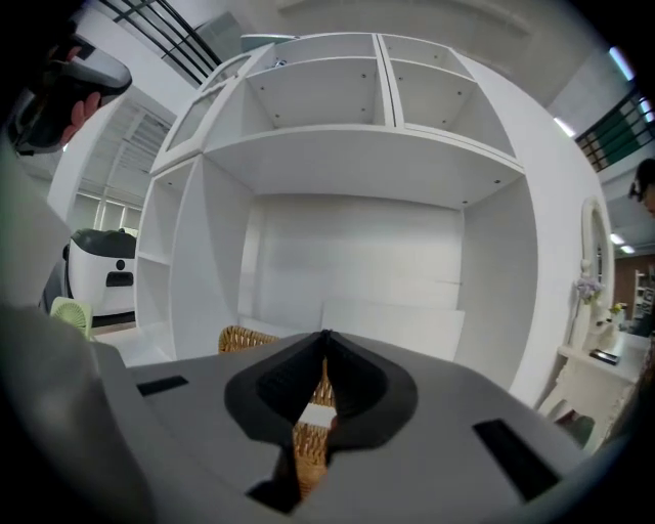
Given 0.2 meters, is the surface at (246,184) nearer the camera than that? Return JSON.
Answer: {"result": false}
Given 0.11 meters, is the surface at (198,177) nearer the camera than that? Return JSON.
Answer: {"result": false}
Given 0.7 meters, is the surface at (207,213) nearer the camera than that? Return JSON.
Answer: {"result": true}
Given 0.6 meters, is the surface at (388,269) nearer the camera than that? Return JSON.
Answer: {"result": true}
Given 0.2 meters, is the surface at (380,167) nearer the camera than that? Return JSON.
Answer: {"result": false}
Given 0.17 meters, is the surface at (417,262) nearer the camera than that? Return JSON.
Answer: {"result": false}
